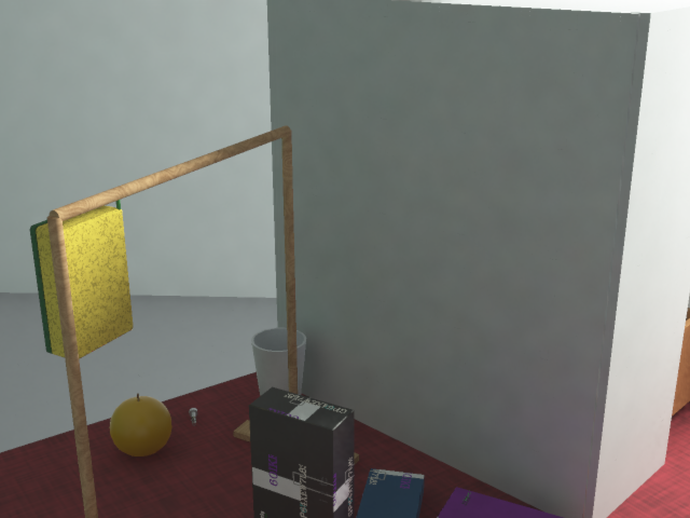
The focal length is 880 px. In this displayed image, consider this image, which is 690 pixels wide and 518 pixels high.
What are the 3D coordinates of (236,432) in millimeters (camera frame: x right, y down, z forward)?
(-134, 215, 1086)

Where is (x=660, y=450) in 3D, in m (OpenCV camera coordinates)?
(0.360, 0.219, 1.025)

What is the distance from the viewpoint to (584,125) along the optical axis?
2.652ft

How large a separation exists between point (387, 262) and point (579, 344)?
0.810ft

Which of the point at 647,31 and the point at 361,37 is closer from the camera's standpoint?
the point at 647,31

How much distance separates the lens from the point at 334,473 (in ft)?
2.516

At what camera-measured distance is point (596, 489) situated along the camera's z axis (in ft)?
2.994

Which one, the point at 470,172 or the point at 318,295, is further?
the point at 318,295

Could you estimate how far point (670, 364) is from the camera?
0.980 m

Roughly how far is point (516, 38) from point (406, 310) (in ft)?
1.110

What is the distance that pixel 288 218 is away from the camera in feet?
3.146

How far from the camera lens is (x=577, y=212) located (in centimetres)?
83.7

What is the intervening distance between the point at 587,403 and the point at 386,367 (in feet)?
0.869

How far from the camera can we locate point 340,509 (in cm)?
79.0

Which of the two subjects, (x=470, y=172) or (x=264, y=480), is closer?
(x=264, y=480)

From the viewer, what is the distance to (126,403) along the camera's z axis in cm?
104.1

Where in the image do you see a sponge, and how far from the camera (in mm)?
(86, 278), 696 mm

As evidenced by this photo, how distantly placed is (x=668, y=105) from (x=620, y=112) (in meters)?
0.064
